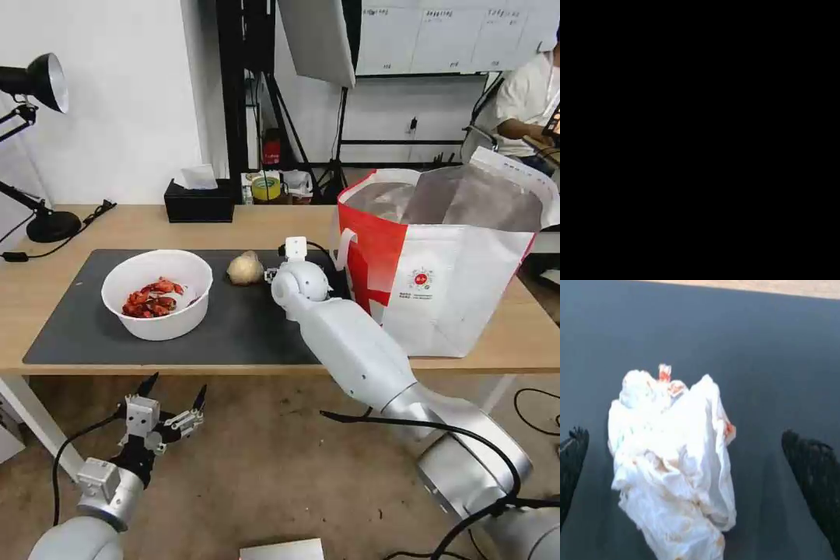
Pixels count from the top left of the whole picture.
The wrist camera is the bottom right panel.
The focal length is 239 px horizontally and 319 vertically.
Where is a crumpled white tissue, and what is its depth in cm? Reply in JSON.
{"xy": [674, 477], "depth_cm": 9.3}
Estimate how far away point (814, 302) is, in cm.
18.5
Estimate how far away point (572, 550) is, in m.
0.100
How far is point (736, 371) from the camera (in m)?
0.148
